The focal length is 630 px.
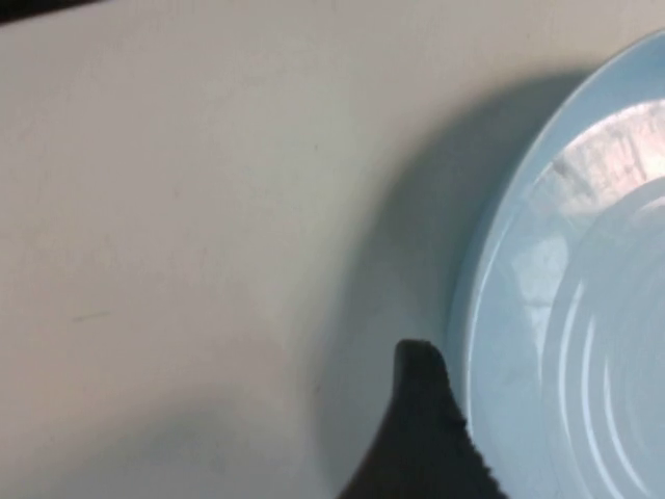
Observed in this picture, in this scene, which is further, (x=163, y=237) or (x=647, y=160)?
(x=647, y=160)

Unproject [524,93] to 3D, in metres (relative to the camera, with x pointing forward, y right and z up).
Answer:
(0.165, 0.052, 0.043)

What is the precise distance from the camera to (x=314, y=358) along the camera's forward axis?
0.472 ft

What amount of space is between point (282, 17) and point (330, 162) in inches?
1.40

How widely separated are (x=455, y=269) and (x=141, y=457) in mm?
83

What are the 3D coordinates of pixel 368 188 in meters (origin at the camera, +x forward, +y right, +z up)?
(0.151, 0.010, 0.017)

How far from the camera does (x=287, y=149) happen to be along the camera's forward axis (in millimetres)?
146

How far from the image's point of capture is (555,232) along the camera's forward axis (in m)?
0.16

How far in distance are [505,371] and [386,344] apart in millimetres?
31

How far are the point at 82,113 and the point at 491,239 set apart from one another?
9.8cm

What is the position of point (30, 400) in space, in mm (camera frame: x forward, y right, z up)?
(126, -58, -28)

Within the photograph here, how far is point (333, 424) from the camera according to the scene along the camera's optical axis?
144 mm

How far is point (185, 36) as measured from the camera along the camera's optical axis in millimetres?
140

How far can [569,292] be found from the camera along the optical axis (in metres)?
0.16

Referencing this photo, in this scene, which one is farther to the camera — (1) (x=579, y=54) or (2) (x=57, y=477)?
(1) (x=579, y=54)

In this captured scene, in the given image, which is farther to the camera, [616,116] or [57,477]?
[616,116]

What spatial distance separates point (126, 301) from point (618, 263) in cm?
12.4

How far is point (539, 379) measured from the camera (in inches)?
6.21

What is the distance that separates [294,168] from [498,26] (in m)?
0.07

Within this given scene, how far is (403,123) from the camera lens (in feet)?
0.51

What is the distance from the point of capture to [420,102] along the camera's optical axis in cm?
15.7
